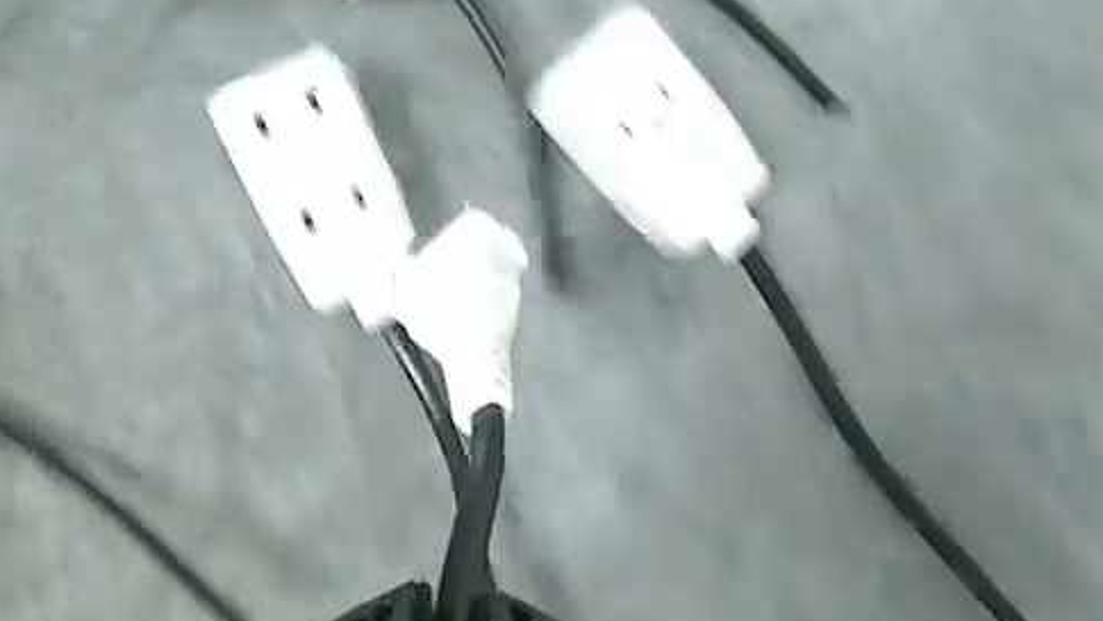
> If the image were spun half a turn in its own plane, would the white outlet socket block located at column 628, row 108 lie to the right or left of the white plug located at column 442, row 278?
left
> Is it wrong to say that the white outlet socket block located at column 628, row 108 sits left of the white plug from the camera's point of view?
yes
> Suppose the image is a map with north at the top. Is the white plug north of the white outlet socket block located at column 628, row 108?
no
